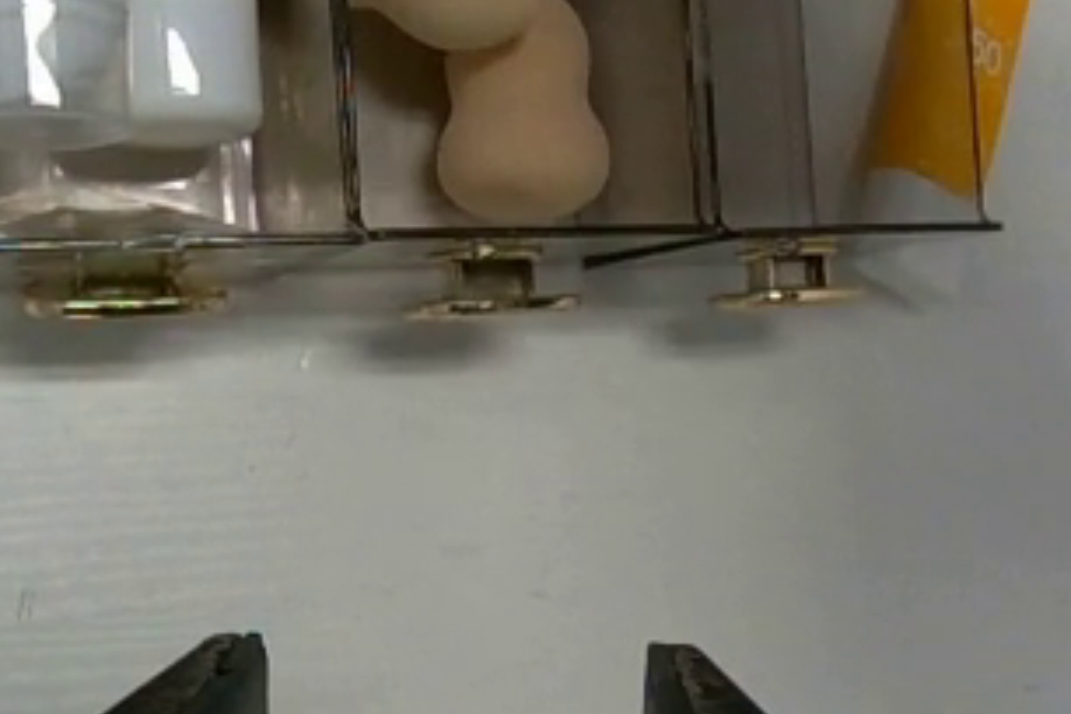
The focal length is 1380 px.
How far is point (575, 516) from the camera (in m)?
0.352
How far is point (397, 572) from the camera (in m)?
0.331
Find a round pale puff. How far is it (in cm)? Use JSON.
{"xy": [519, 152], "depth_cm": 30.0}
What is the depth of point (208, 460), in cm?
30.9
